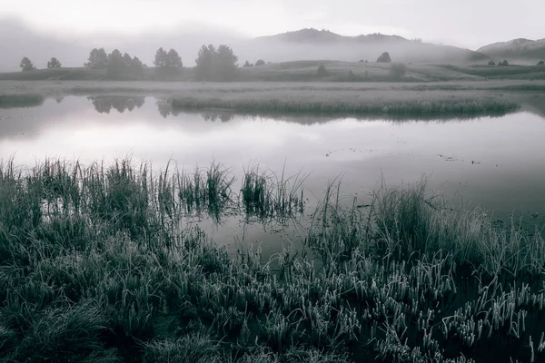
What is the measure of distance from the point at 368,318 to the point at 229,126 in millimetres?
21620

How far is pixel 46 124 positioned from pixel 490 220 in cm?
2571

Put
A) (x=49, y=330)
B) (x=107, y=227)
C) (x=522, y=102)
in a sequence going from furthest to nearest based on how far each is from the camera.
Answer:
1. (x=522, y=102)
2. (x=107, y=227)
3. (x=49, y=330)

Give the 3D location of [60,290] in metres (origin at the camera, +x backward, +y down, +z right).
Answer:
(-5.61, 1.49, -2.89)

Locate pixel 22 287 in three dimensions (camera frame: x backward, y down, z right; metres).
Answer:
(-5.50, 1.41, -3.34)

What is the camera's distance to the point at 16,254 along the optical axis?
21.5 feet

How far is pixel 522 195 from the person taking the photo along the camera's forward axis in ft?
36.6

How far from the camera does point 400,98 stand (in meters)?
36.7

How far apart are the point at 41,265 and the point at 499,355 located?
6.29m

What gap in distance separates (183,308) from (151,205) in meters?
4.51

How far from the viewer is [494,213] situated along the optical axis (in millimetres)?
9680

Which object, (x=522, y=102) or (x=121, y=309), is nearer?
(x=121, y=309)

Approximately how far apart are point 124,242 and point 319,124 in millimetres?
21178

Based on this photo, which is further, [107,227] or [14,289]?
[107,227]

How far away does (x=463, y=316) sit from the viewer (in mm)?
5320

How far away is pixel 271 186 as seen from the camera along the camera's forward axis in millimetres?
11086

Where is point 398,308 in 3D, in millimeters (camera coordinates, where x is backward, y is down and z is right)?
(-5434, 1670, 1658)

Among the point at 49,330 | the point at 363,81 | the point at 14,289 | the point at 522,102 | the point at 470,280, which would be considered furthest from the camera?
the point at 363,81

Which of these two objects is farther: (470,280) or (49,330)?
(470,280)

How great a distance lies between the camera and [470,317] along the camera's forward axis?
523cm

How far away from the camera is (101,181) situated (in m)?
10.1

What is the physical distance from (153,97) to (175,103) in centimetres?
1439

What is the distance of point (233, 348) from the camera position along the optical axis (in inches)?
190
